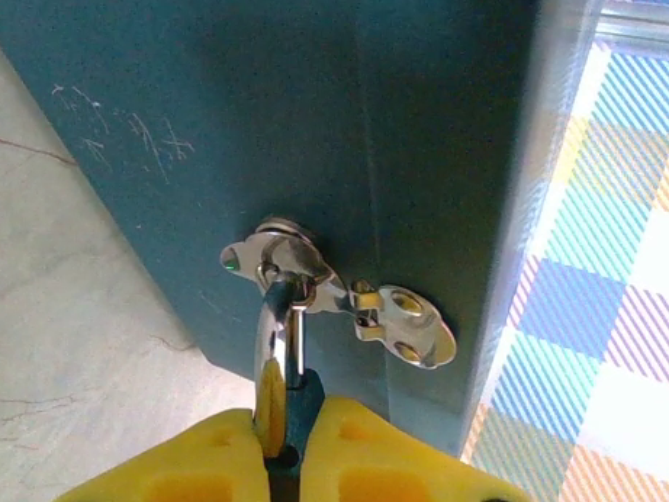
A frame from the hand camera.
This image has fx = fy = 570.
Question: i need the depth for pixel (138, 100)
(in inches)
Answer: 3.1

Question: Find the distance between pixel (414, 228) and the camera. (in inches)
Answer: 2.9

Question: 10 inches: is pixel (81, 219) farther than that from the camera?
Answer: nope

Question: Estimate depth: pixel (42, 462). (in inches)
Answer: 4.9

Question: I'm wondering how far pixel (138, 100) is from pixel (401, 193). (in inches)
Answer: 1.5

